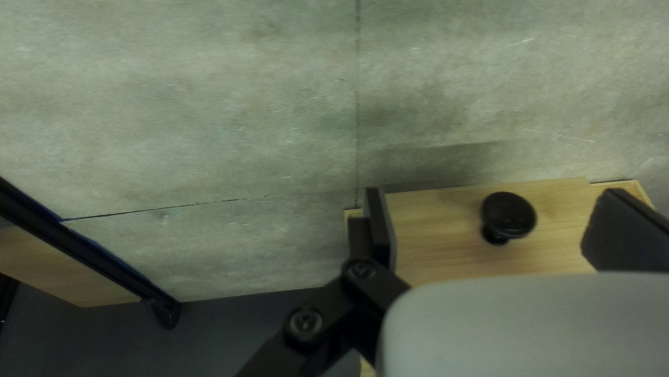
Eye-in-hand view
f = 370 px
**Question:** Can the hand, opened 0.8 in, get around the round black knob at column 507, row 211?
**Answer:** no

